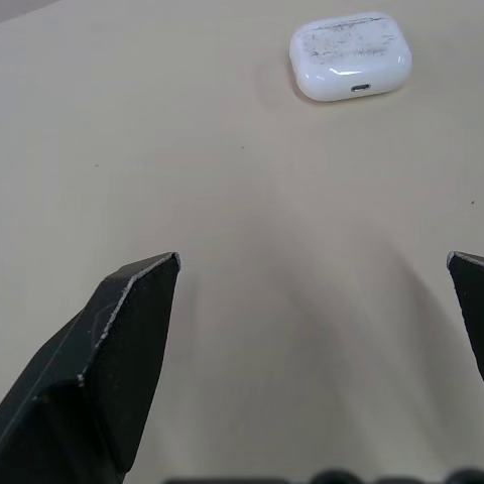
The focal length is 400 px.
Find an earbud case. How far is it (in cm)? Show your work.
Position in the image: (350, 55)
Edges: (293, 66), (408, 47)
Apparent size = √((408 - 293)² + (66 - 47)²) = 117 px
True size ≈ 4.7 cm
Depth = focal length × true size / apparent size = 400 × 4.7 / 117 = 16.1 cm
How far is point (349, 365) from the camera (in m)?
0.111
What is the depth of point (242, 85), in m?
0.168
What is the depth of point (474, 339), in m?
0.088
